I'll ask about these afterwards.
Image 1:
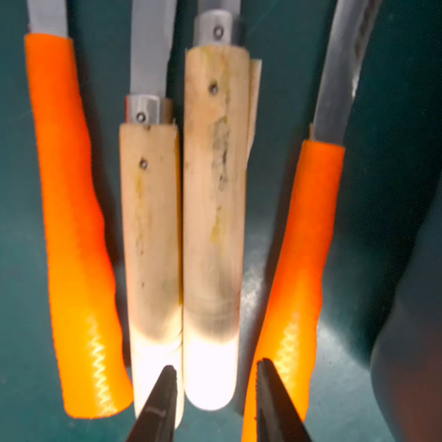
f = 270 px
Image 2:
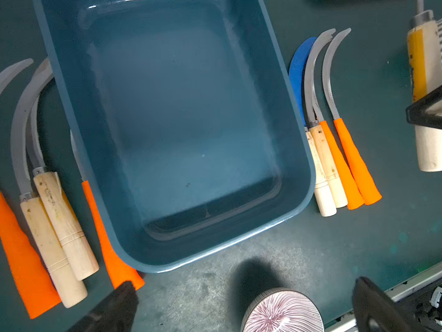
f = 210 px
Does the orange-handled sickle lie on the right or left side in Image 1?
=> Left.
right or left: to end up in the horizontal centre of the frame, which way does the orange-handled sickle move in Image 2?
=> Left.
